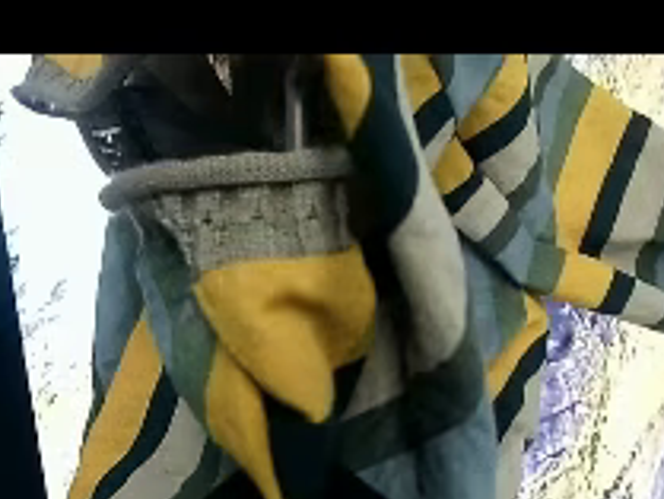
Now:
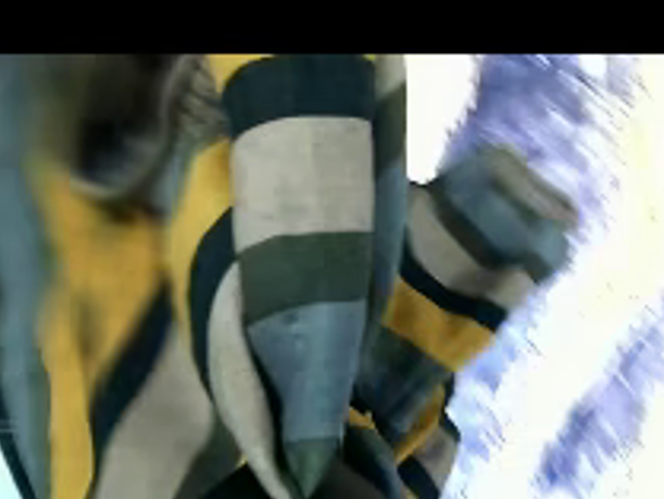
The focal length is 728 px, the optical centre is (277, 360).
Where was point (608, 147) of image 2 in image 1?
[579, 386]
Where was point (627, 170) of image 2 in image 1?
[587, 412]
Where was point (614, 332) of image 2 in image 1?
out of view
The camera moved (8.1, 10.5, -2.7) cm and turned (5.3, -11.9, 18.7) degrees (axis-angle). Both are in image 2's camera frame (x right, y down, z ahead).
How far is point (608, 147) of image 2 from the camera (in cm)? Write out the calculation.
In image 1: (579, 386)
Lens distortion: small
Without the rotation = (579, 386) rotated by (-5.3, 11.9, -18.7) degrees = (777, 323)
Shift in y = 323 − 147 = 176 px
Pixels from centre = 323 − 360 = -37 px
Depth = (focal length × move down − pixels from centre × move ahead) ÷ shift = (728 × 10.5 − (-37) × (-2.7)) ÷ 176 = (7644 − 99.9) ÷ 176 = 7544.1 ÷ 176 = 42.9 cm
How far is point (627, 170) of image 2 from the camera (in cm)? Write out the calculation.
In image 1: (587, 412)
Lens distortion: small
Without the rotation = (587, 412) rotated by (-5.3, 11.9, -18.7) degrees = (798, 347)
Shift in y = 347 − 170 = 177 px
Pixels from centre = 347 − 360 = -13 px
Depth = (focal length × move down − pixels from centre × move ahead) ÷ shift = (728 × 10.5 − (-13) × (-2.7)) ÷ 177 = (7644 − 35.1) ÷ 177 = 7608.9 ÷ 177 = 43.0 cm
